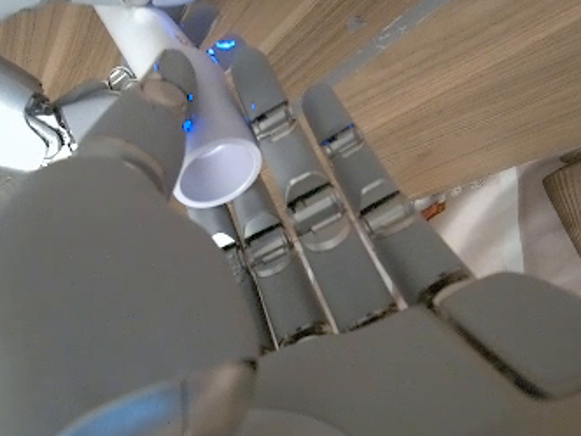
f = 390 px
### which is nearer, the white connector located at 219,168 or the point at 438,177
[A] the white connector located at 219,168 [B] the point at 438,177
A

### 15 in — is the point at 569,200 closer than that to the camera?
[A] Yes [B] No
B

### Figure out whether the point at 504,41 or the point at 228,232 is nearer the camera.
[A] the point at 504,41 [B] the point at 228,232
B

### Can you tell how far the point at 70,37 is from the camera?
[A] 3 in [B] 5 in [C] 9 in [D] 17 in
D

